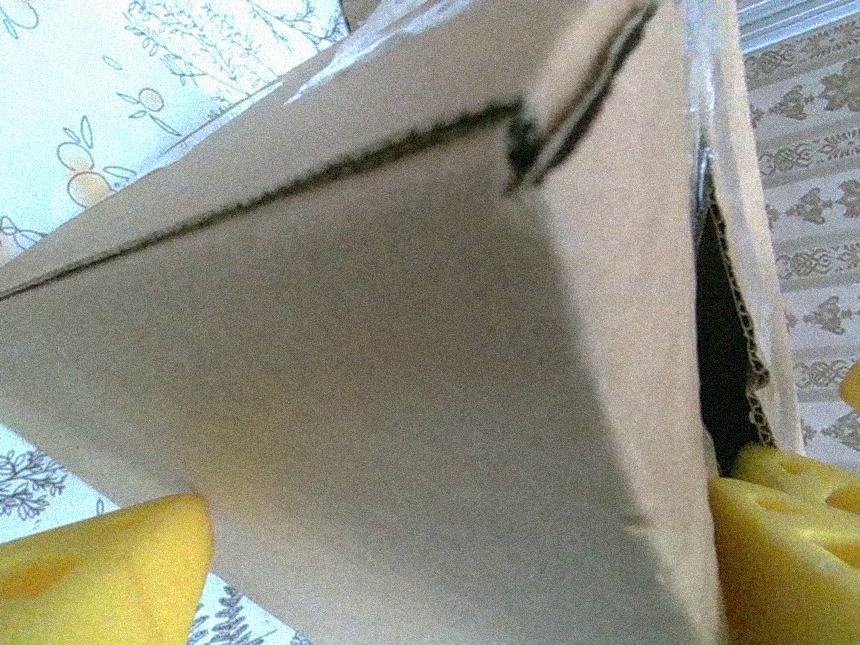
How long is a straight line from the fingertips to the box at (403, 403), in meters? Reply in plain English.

The gap from the gripper tips to the box at (403, 403) is around 0.047 meters.

